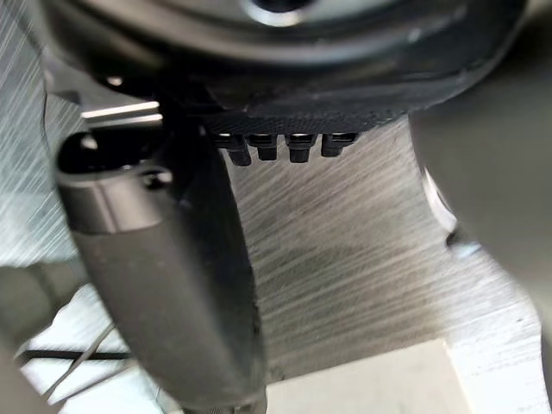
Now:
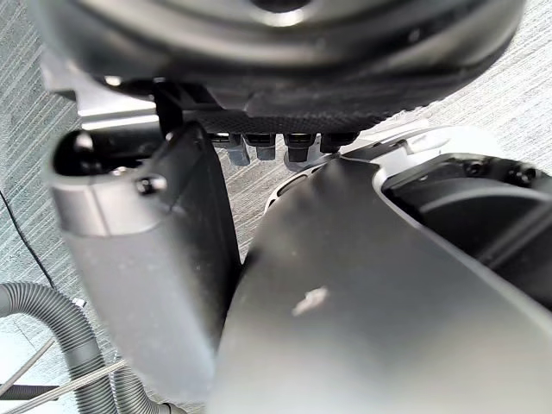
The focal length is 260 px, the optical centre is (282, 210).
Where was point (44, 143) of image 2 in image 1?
hidden
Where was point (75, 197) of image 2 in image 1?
moved
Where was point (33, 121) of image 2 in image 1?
hidden
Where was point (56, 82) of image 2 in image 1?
moved
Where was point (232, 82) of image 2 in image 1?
on the gripper
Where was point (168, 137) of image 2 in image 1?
on the gripper
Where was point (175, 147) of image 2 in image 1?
on the gripper
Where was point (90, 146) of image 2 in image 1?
on the gripper
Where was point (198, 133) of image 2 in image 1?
on the gripper
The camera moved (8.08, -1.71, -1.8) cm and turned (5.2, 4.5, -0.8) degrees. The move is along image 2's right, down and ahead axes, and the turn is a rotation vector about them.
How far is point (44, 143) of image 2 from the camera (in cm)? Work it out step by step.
Match in image 1: hidden, so can't triangulate
Estimated depth ≈ 74.9 cm
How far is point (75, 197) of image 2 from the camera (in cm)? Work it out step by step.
Match in image 1: it moved, so can't triangulate
Estimated depth ≈ 4.2 cm
